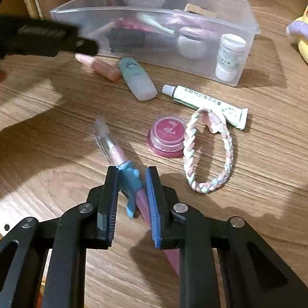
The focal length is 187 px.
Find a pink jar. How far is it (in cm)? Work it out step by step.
Location: (167, 136)
Endpoints: (164, 157), (167, 116)
Apparent span = √((167 - 164)² + (157 - 116)²) = 41 px
Physical span ≈ 3.2 cm
Depth = focal length × physical span / apparent span = 187 × 3.2 / 41 = 14.6 cm
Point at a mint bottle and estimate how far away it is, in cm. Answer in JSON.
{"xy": [138, 77], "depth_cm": 18.4}
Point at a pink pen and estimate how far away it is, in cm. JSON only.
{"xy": [115, 151], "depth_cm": 13.6}
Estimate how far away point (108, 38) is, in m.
0.213
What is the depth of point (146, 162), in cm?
14.0
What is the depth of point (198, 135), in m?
0.149
